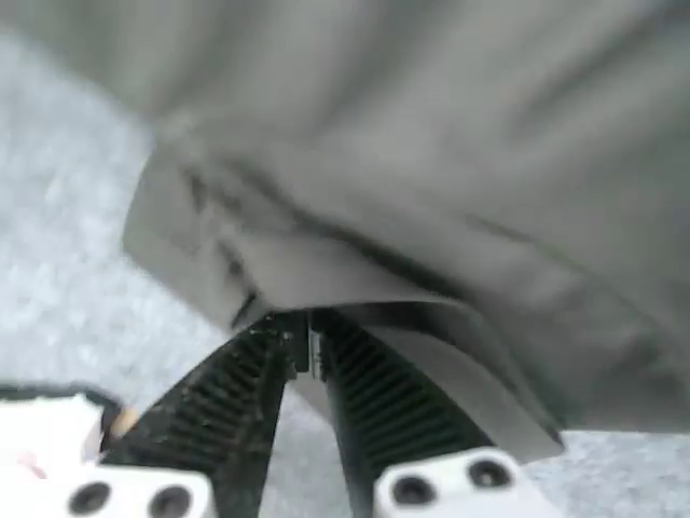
Input: Checking: how far is the spot at pixel (386, 286) from my camera right now?
Output: About 4.8 in.
Input: how far away is the spot at pixel (386, 286) from the spot at pixel (378, 210)
Output: Roughly 0.8 in in a straight line.
Input: Range to the spot at pixel (378, 210)?
Output: 4.5 in, roughly.
Input: What's the as-the-crow-flies distance from the spot at pixel (53, 357) to the spot at pixel (232, 459)?
Output: Looks like 4.2 in.
Input: So how far away from us is the spot at pixel (53, 357) in this picture?
Output: I'd say 6.3 in.
Input: Tell which is farther away: the spot at pixel (466, 112) or the spot at pixel (649, 414).
Output: I think the spot at pixel (649, 414).
Input: camera to the spot at pixel (232, 459) distance pls
Output: Maybe 3.2 in.
Input: Where along the depth axis is the spot at pixel (118, 104), counting from the camera?
Output: It's about 4.5 in away.
